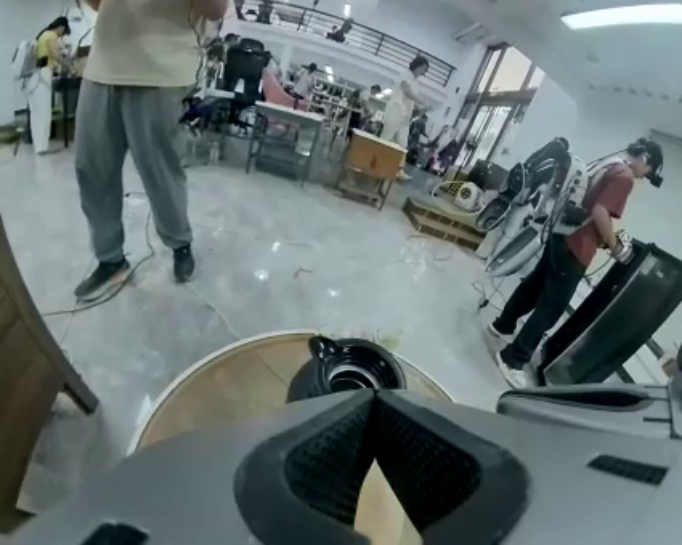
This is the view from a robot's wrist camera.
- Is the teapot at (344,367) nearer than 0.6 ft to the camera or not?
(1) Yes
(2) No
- (2) No
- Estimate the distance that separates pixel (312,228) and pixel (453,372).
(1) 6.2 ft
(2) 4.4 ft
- (2) 4.4 ft
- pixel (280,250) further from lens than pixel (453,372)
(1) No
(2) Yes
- (2) Yes
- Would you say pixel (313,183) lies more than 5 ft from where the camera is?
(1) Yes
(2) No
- (1) Yes
